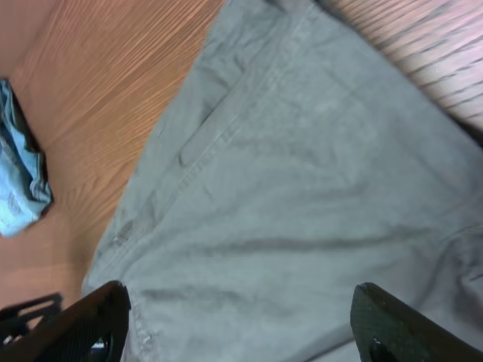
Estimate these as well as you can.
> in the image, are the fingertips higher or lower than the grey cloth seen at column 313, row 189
Lower.
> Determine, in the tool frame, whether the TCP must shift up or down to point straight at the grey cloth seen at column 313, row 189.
Down.
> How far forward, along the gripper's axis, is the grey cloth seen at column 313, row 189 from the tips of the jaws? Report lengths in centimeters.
Roughly 16.5 cm.
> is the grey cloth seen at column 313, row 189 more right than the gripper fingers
Yep.
